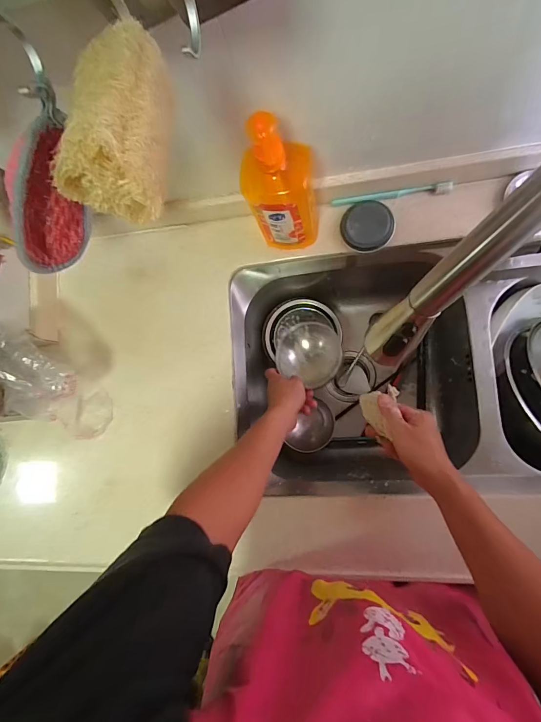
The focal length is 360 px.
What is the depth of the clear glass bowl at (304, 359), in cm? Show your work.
Edge pixels: (308, 321), (308, 389)
Physical size ≈ 12.8 cm
Size in pixels = 389 - 321 = 68 px
Depth = focal length * physical size / size in pixels = 360 * 12.8 / 68 = 67.8 cm
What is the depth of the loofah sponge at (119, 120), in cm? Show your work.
Edge pixels: (138, 20), (94, 211)
Physical size ≈ 11.3 cm
Size in pixels = sqrt((138 - 94)^2 + (211 - 20)^2) = 196 px
Depth = focal length * physical size / size in pixels = 360 * 11.3 / 196 = 20.8 cm
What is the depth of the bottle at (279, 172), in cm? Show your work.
Edge pixels: (269, 111), (282, 249)
Physical size ≈ 18.8 cm
Size in pixels = sqrt((282 - 269)^2 + (249 - 111)^2) = 139 px
Depth = focal length * physical size / size in pixels = 360 * 18.8 / 139 = 48.7 cm
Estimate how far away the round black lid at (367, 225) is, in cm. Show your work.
Edge pixels: (339, 226), (395, 226)
Physical size ≈ 8.9 cm
Size in pixels = 395 - 339 = 56 px
Depth = focal length * physical size / size in pixels = 360 * 8.9 / 56 = 57.2 cm
